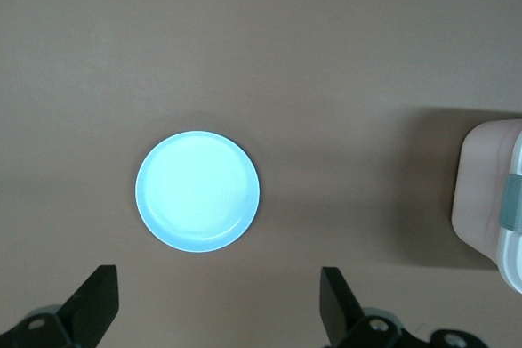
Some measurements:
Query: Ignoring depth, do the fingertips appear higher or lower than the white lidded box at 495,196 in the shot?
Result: Lower.
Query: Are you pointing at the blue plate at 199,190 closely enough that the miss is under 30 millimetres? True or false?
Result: False.
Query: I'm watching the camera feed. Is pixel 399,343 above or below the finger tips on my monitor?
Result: Below.
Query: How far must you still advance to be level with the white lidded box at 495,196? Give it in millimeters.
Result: 277 millimetres.
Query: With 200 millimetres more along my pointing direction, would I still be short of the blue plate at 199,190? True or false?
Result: True.
